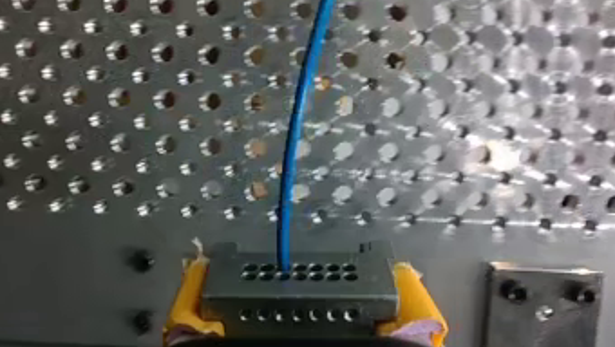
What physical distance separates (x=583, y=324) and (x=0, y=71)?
28.3 cm

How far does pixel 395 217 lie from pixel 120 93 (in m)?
0.14

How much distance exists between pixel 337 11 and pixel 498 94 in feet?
0.26

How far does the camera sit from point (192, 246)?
0.819 ft

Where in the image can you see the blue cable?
[297,123]

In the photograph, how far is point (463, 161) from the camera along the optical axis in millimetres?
245

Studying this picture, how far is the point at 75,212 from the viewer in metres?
0.25

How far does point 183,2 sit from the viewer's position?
0.776 ft

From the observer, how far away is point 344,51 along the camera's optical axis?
23.9 centimetres

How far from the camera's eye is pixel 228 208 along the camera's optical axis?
248mm

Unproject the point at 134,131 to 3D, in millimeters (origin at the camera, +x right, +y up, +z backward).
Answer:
(-77, 19, -243)

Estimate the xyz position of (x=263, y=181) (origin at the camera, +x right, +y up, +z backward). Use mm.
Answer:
(-20, -4, -246)

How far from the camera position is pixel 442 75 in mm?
240

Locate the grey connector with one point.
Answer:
(299, 282)

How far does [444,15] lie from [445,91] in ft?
0.10

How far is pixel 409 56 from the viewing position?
239 mm
